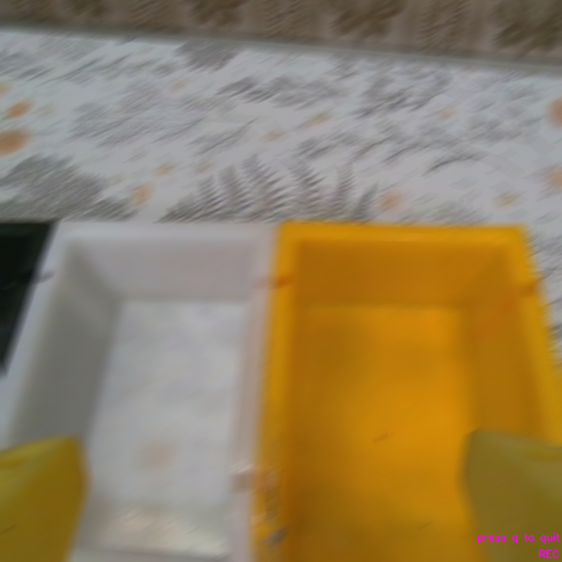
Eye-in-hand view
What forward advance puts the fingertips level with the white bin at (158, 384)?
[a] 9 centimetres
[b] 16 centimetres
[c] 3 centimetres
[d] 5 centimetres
[b] 16 centimetres
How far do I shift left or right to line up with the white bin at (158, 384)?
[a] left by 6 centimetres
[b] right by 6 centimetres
[a] left by 6 centimetres
